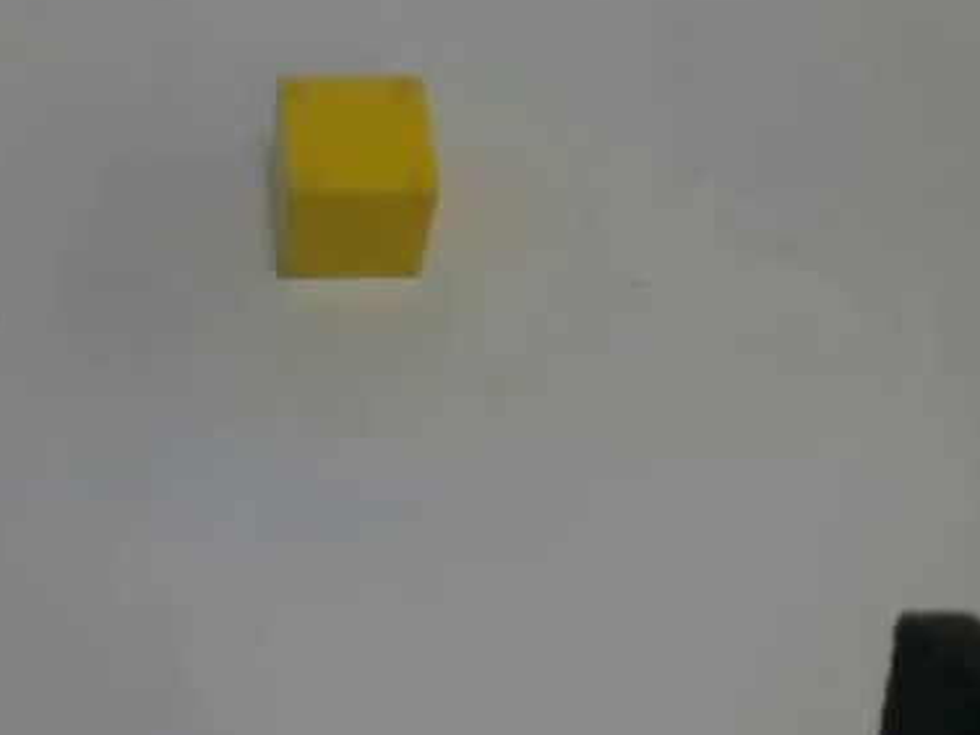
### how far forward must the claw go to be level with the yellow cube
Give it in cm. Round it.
Around 29 cm to go.

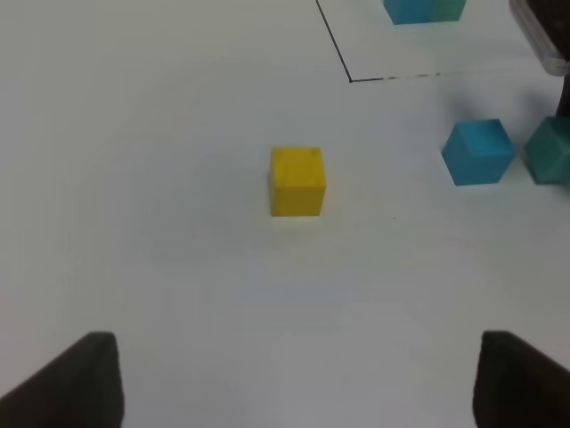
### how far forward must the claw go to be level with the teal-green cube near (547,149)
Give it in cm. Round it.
Around 34 cm to go.

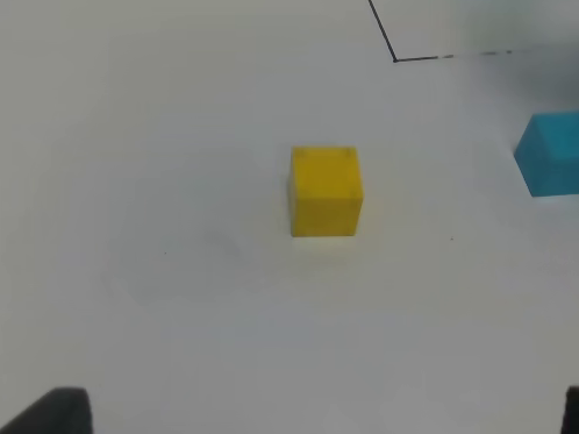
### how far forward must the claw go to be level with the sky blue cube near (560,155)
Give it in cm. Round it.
Around 33 cm to go.

